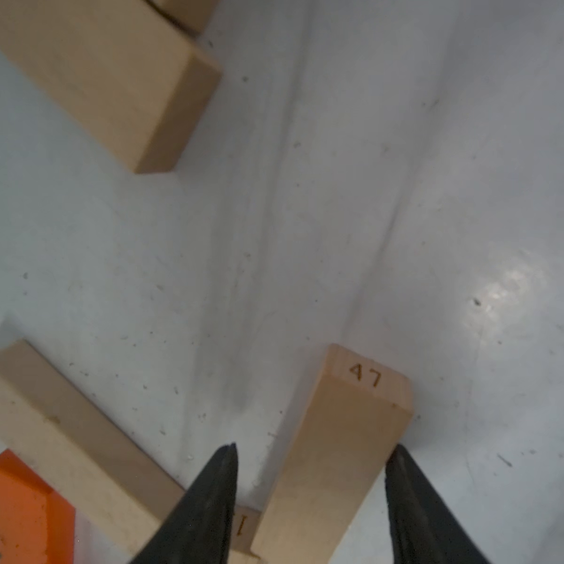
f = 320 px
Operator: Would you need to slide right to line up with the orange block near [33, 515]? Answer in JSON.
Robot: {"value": false}
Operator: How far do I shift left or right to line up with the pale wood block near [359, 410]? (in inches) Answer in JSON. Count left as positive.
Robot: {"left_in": -0.5}
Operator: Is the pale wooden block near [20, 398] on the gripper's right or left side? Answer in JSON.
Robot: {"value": "left"}
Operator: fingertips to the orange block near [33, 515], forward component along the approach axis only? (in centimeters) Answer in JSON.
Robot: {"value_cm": 1.4}
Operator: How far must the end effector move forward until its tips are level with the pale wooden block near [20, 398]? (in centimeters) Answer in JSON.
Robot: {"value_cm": 1.8}
